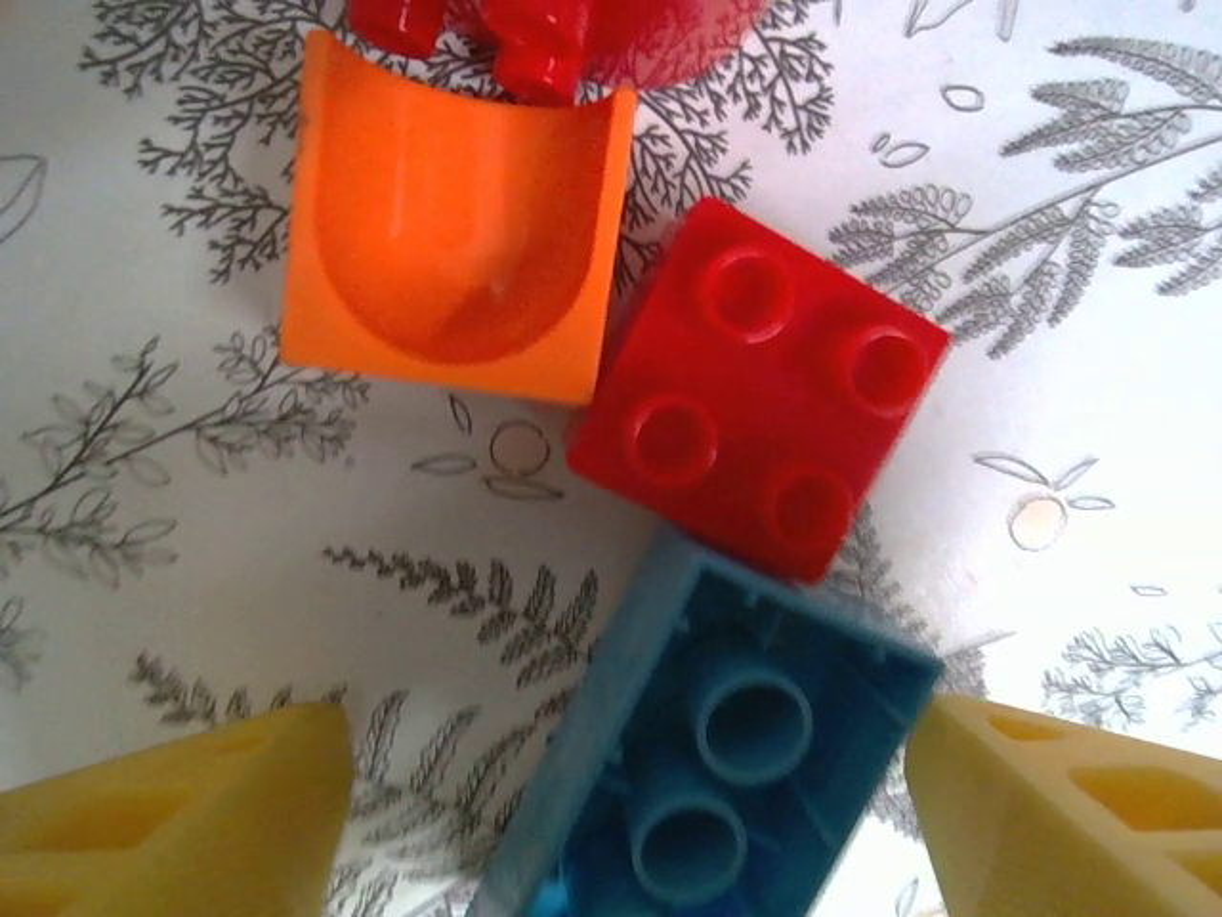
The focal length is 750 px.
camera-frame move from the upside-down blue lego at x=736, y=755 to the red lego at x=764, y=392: 0.2 cm right, 4.0 cm up and 0.5 cm back
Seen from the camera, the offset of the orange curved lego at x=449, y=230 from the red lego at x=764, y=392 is 3.3 cm left, 1.8 cm up and 0.3 cm forward.
